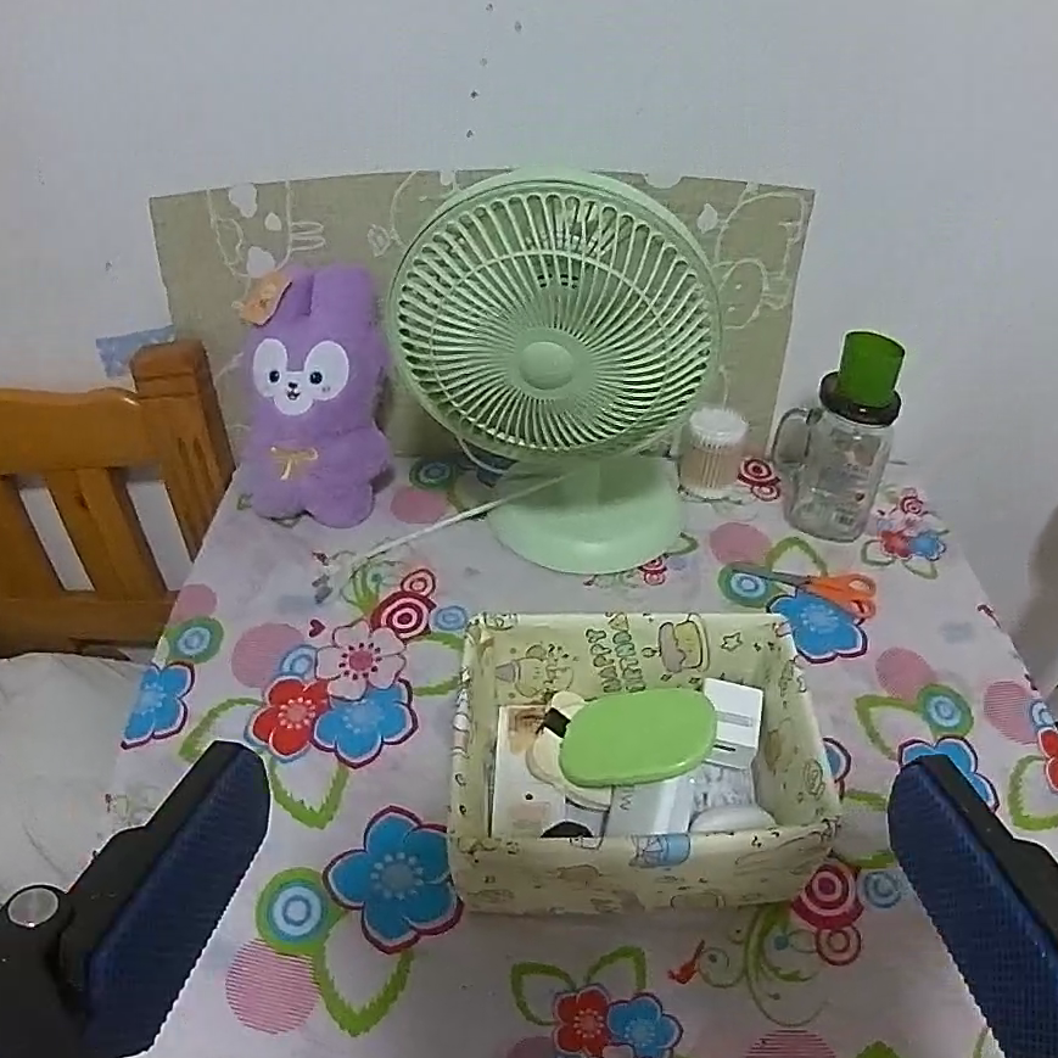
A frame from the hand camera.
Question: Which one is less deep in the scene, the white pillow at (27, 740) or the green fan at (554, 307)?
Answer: the green fan

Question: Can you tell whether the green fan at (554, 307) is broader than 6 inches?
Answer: yes

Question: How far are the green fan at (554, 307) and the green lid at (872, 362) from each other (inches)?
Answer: approx. 11.2 inches

